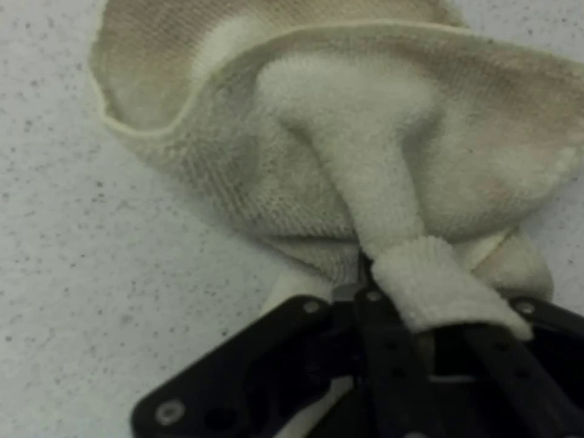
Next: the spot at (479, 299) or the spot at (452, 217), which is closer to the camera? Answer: spot at (479, 299)
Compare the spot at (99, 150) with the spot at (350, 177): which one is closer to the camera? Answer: spot at (350, 177)
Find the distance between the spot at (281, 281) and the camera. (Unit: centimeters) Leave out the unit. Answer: 16.6
